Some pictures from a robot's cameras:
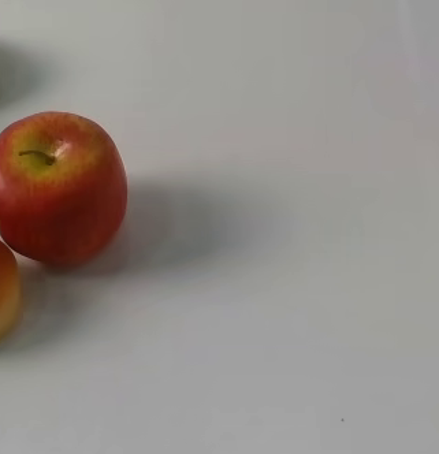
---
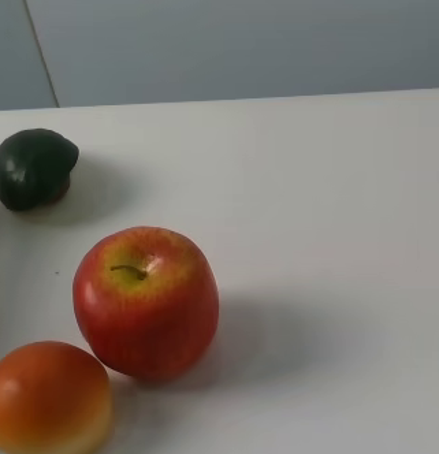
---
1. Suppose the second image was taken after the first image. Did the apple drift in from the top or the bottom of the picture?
The top.
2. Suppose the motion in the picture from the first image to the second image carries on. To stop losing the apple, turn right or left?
Right.
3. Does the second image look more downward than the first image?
No.
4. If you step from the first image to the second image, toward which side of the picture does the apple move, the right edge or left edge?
Right edge.
